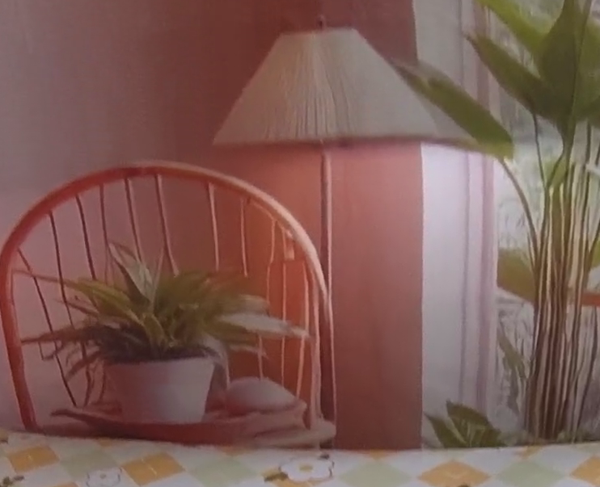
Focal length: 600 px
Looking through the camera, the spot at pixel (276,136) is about 671 millimetres away.
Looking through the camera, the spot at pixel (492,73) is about 667 millimetres away.
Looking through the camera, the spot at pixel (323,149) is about 678 millimetres away.
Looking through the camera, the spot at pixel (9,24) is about 617 millimetres away.
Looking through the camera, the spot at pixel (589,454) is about 586 millimetres away.
